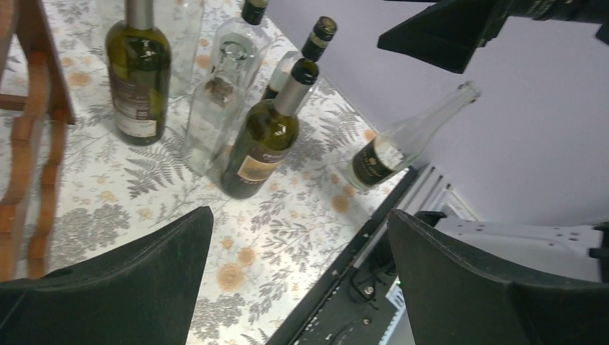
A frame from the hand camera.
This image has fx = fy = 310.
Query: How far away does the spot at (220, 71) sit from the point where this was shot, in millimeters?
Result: The camera is 350 millimeters from the spot at (220, 71).
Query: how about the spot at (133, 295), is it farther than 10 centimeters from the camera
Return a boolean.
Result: false
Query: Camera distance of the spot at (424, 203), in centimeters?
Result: Roughly 73.0 centimeters from the viewpoint.
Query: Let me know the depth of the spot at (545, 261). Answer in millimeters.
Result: I'd estimate 367 millimeters.
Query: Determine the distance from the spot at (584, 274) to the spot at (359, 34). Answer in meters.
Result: About 0.625 meters apart.
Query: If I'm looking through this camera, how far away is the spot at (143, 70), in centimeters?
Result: Depth: 36.8 centimeters.
